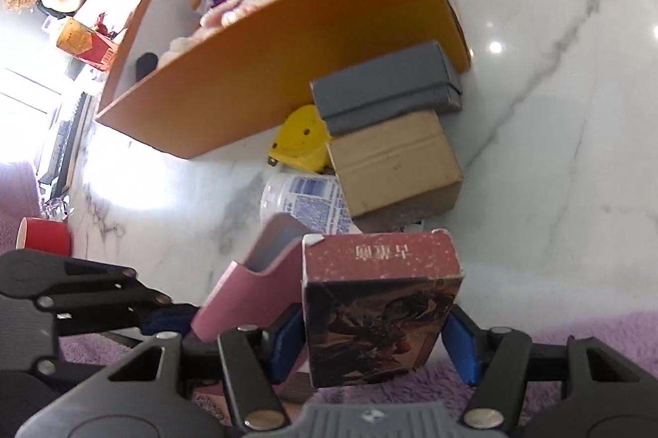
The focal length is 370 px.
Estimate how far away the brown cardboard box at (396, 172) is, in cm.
18.2
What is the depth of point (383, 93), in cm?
18.8
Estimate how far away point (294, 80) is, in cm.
24.5
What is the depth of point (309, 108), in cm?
27.3
